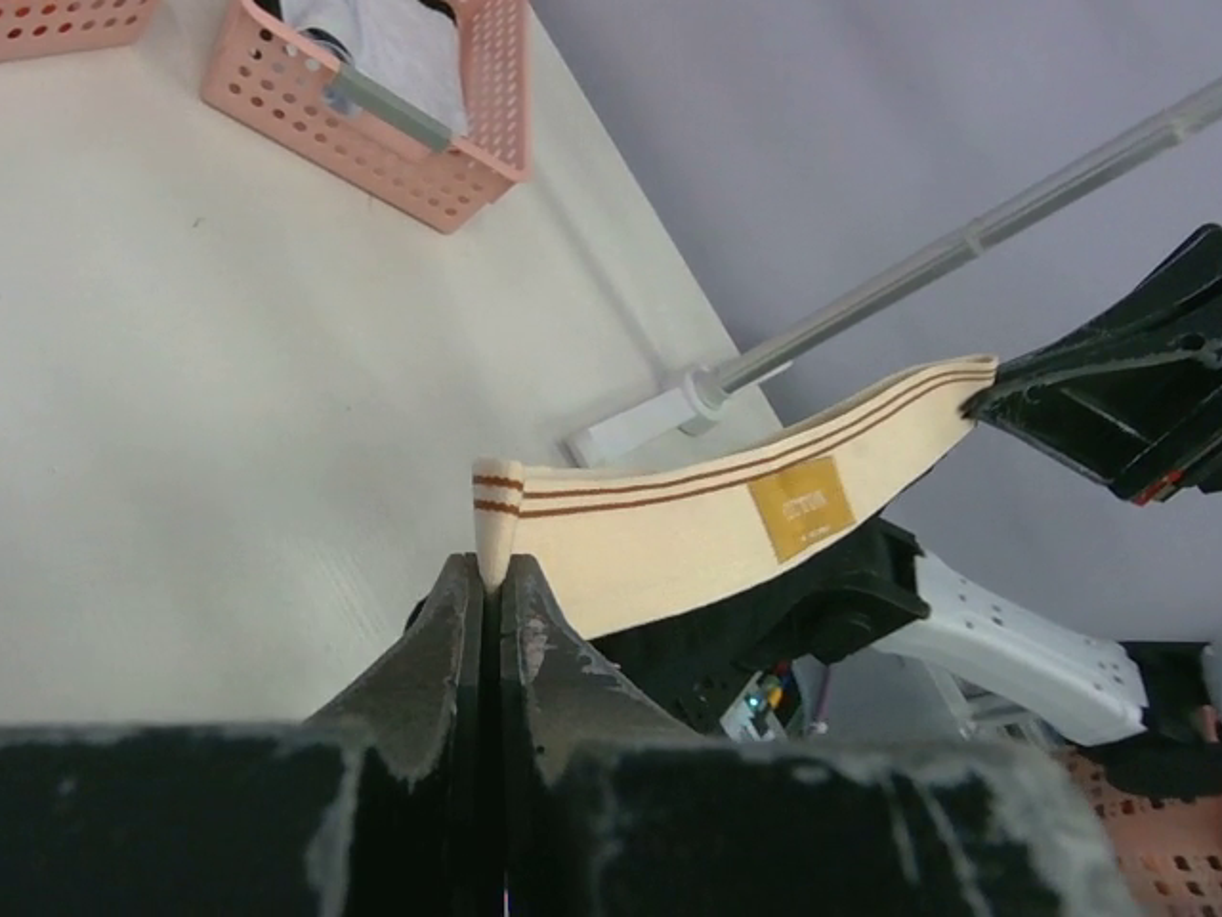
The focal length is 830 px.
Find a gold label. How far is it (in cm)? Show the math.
Location: (799, 497)
Endpoints: (789, 469), (815, 543)
Size in the image = sqrt((815 - 789)^2 + (543 - 469)^2) = 78 px
Actual size ≈ 2.3 cm
Depth = focal length * actual size / size in the image = 830 * 2.3 / 78 = 24.5 cm
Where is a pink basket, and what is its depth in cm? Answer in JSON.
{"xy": [270, 77], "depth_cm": 48.9}
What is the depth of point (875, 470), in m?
0.277
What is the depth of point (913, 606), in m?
0.504
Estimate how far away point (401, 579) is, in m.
0.461
